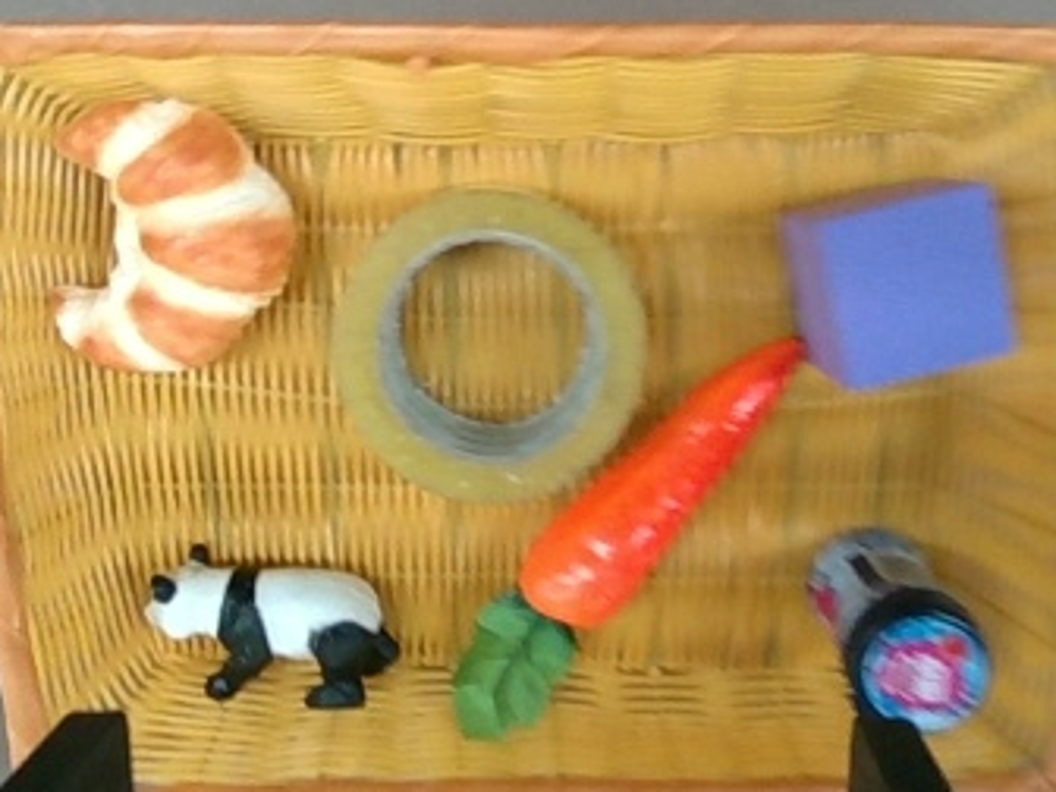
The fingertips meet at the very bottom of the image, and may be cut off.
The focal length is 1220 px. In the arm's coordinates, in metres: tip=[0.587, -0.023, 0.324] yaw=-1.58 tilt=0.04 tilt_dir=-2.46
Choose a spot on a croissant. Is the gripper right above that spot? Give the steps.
Croissant: at (202, 221)
Spot straight below the gripper: (521, 389)
Offset right in the image ≈ -0.108 m
Offset up in the image ≈ 0.071 m
Image right, in the arm's axes = (cos(yaw), sin(yaw)) = (cos(-1.58), sin(-1.58)) = (-0.009, -1.000)
Image up, in the arm's axes = (-sin(yaw), cos(yaw)) = (1.000, -0.009)
Move = offset right * image right + offset up * image up = -0.108 * (-0.009, -1.000) + 0.071 * (1.000, -0.009) = (0.072, 0.107) m
Target = tip + move = (0.587, -0.023) + (0.072, 0.107) = (0.659, 0.084) m
Distance to move = sqrt(0.072^2 + 0.107^2) = 0.129 m
Lined up (within 0.02 m)? 0.129 >= 0.02, so no
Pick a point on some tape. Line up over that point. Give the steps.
Tape: at (469, 457)
Spot straight below the gripper: (521, 389)
Offset right in the image ≈ -0.018 m
Offset up in the image ≈ -0.015 m
Image right, in the arm's axes = (cos(yaw), sin(yaw)) = (cos(-1.58), sin(-1.58)) = (-0.009, -1.000)
Image up, in the arm's axes = (-sin(yaw), cos(yaw)) = (1.000, -0.009)
Move = offset right * image right + offset up * image up = -0.018 * (-0.009, -1.000) + (-0.015) * (1.000, -0.009) = (-0.015, 0.018) m
Target = tip + move = (0.587, -0.023) + (-0.015, 0.018) = (0.572, -0.005) m
Distance to move = sqrt((-0.015)^2 + 0.018^2) = 0.023 m
Lined up already (within 0.02 m)? 0.023 >= 0.02, so no
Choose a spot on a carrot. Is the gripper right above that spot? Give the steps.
Carrot: at (595, 557)
Spot straight below the gripper: (521, 389)
Offset right in the image ≈ 0.027 m
Offset up in the image ≈ -0.058 m
Image right, in the arm's axes = (cos(yaw), sin(yaw)) = (cos(-1.58), sin(-1.58)) = (-0.009, -1.000)
Image up, in the arm's axes = (-sin(yaw), cos(yaw)) = (1.000, -0.009)
Move = offset right * image right + offset up * image up = 0.027 * (-0.009, -1.000) + (-0.058) * (1.000, -0.009) = (-0.058, -0.026) m
Target = tip + move = (0.587, -0.023) + (-0.058, -0.026) = (0.529, -0.049) m
Distance to move = sqrt((-0.058)^2 + (-0.026)^2) = 0.064 m
Lined up (within 0.02 m)? 0.064 >= 0.02, so no
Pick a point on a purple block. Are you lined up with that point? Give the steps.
Purple block: at (903, 281)
Spot straight below the gripper: (521, 389)
Offset right in the image ≈ 0.133 m
Offset up in the image ≈ 0.046 m
Image right, in the arm's axes = (cos(yaw), sin(yaw)) = (cos(-1.58), sin(-1.58)) = (-0.009, -1.000)
Image up, in the arm's axes = (-sin(yaw), cos(yaw)) = (1.000, -0.009)
Move = offset right * image right + offset up * image up = 0.133 * (-0.009, -1.000) + 0.046 * (1.000, -0.009) = (0.045, -0.133) m
Target = tip + move = (0.587, -0.023) + (0.045, -0.133) = (0.632, -0.156) m
Distance to move = sqrt(0.045^2 + (-0.133)^2) = 0.140 m
Lined up (within 0.02 m)? 0.140 >= 0.02, so no
